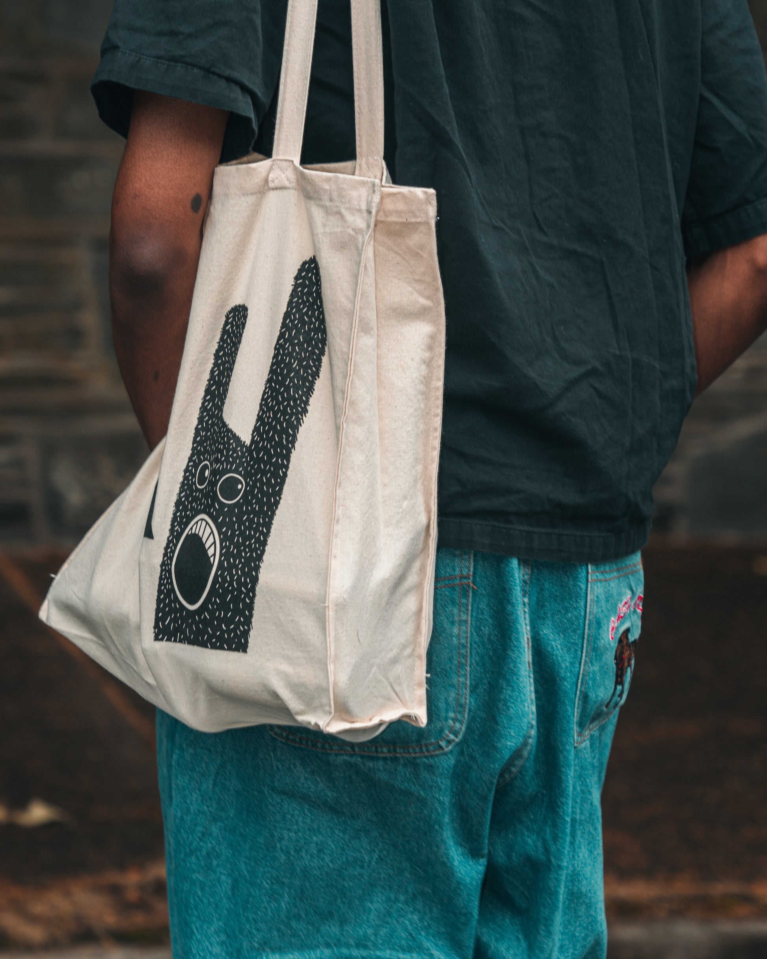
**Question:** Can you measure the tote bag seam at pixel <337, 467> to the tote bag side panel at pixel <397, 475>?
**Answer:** Roughly 5.0 centimeters in a straight line.

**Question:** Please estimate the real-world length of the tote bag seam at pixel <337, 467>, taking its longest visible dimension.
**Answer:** Somewhere around 37.9 centimeters.

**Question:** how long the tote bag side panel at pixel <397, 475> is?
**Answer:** 38.1 centimeters or so.

